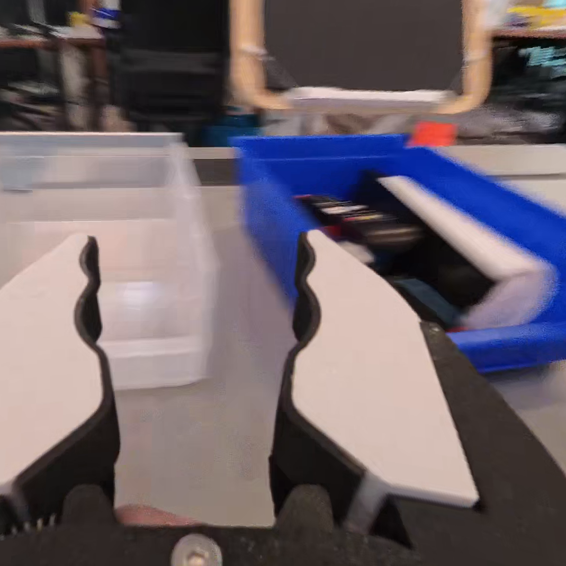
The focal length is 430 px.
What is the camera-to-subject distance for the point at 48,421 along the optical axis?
64 millimetres

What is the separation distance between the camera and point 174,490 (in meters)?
0.24

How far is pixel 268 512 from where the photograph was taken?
239mm

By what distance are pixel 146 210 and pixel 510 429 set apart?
0.47 meters

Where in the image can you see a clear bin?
[35, 253]

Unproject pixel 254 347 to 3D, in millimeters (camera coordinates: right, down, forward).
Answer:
(-26, 51, 343)

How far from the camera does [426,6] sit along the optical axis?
59.1 cm

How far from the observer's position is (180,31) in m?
1.63

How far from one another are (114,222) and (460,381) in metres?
0.47

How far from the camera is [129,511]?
217mm

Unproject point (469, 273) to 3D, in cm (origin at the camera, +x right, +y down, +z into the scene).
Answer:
(13.6, -0.8, 36.0)

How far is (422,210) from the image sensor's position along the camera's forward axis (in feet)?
1.40

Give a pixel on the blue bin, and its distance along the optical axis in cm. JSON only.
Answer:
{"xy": [553, 236], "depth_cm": 38.4}

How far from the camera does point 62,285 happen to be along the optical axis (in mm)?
92
